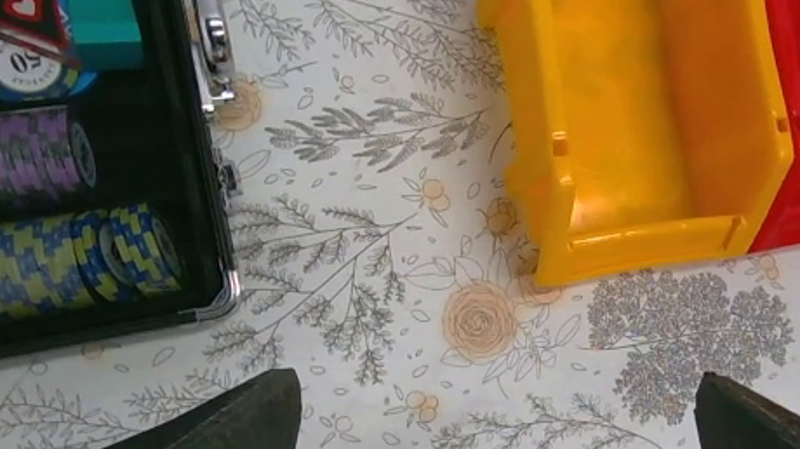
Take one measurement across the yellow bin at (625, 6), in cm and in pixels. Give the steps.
True size ≈ 12.5 cm
Edge pixels: (508, 89), (768, 44)
Size in pixels = √((768 - 508)² + (89 - 44)²) = 264 px
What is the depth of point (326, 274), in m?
0.334
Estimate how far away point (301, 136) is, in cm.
33.3
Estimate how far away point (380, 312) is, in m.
0.340
